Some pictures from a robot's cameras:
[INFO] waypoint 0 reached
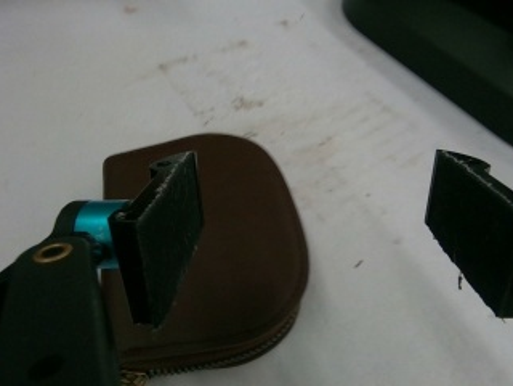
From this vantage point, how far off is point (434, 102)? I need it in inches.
9.8 inches
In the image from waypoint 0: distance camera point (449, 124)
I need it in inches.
9.2 inches
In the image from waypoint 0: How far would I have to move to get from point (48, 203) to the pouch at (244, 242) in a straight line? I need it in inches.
4.4 inches
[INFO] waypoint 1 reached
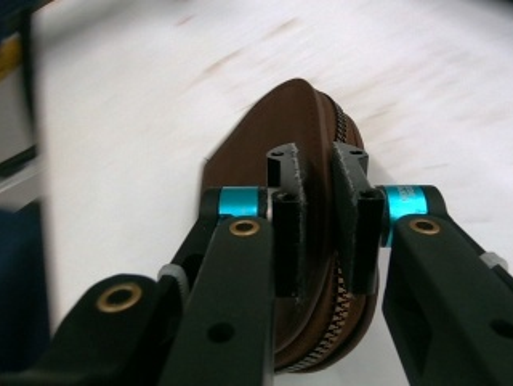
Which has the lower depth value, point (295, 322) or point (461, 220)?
Point (295, 322)
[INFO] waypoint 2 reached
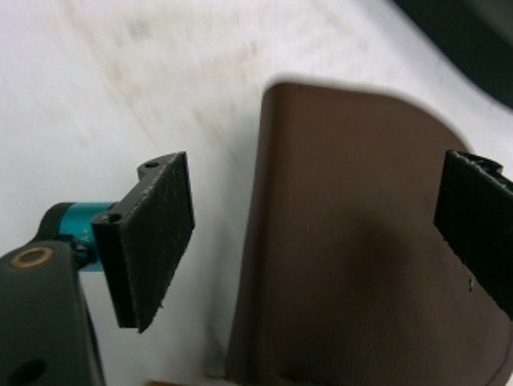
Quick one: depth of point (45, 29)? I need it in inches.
5.8 inches
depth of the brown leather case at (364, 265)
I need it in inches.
4.4 inches
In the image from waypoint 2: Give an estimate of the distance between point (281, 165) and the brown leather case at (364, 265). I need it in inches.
1.8 inches
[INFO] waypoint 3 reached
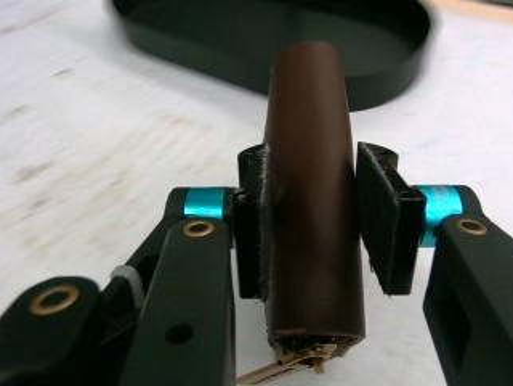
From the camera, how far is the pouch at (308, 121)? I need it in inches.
5.0 inches
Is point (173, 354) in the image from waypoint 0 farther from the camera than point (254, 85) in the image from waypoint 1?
No
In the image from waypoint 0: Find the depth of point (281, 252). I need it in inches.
6.2 inches
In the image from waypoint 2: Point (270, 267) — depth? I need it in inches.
4.1 inches
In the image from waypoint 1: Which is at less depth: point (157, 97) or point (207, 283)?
Point (207, 283)
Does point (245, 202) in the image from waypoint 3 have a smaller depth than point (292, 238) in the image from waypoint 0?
Yes
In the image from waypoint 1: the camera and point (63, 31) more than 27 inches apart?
No
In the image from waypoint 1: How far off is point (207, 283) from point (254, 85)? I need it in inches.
7.8 inches
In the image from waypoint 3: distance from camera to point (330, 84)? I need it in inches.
5.6 inches
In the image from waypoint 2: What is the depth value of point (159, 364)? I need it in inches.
4.0 inches
